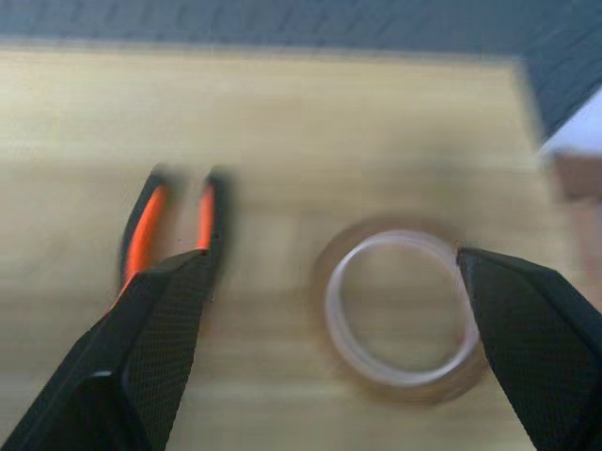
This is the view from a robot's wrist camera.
depth of pixel 515,306: 77 millimeters
depth of pixel 118,314: 65 millimeters
depth of pixel 141,358: 62 millimeters
depth of pixel 518,349: 76 millimeters
depth of pixel 171,388: 72 millimeters
depth of pixel 166,275: 75 millimeters
depth reading for pixel 489,281: 87 millimeters
d(pixel 489,281, pixel 171,388): 74 millimeters
